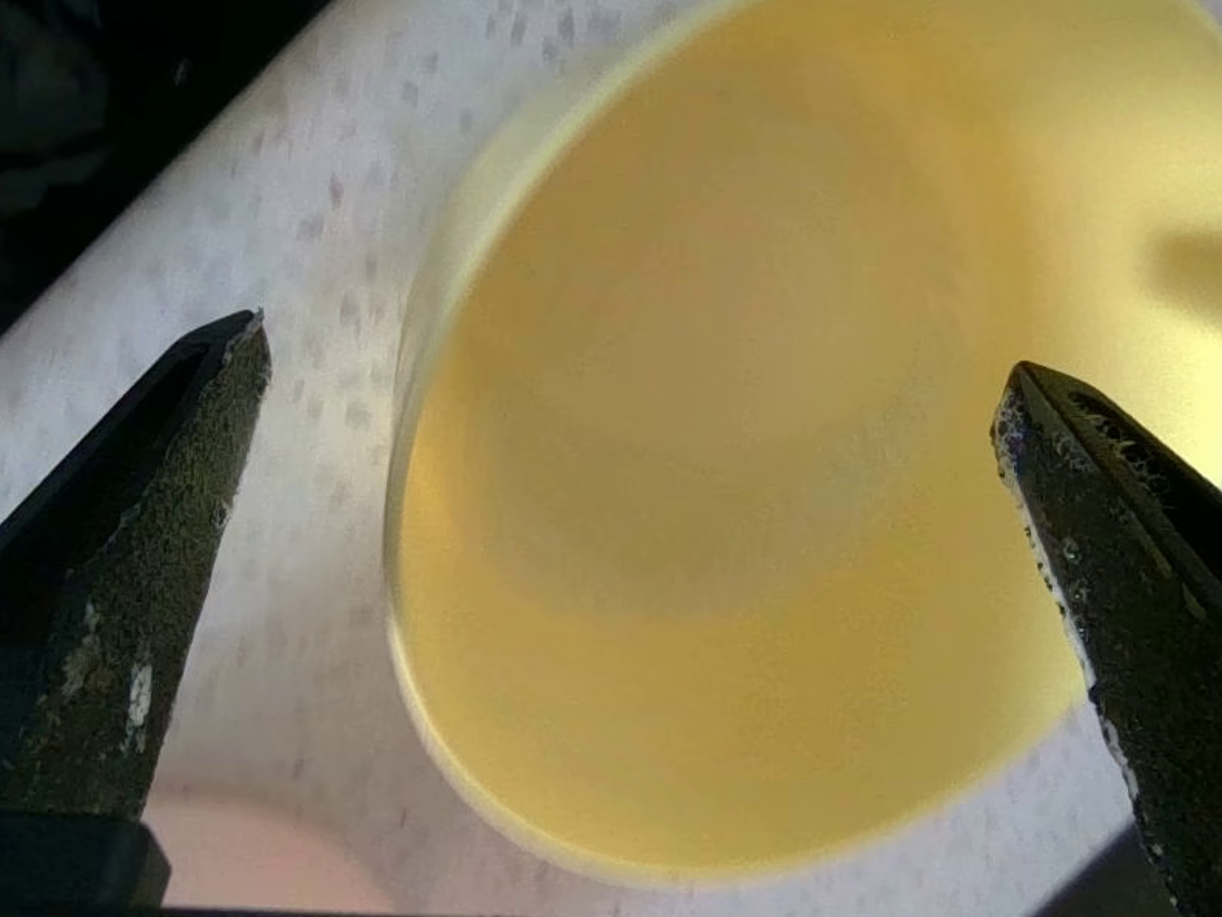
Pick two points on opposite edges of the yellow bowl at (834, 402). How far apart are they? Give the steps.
Real span ≈ 12.3 cm
Edge pixels: (635, 50), (1029, 746)
Apparent span = √((1029 − 635)² + (746 − 50)²) = 800 px
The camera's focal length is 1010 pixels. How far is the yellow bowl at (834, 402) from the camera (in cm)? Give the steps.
Distance from the camera = focal length × real span / apparent span = 1010 × 12.3 / 800 = 15.5 cm
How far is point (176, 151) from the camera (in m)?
0.12
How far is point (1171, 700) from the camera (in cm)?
8.3
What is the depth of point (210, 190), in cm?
13.1
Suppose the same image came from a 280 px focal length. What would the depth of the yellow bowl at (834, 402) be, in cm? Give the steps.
Distance from the camera = focal length × real span / apparent span = 280 × 12.3 / 800 = 4.3 cm
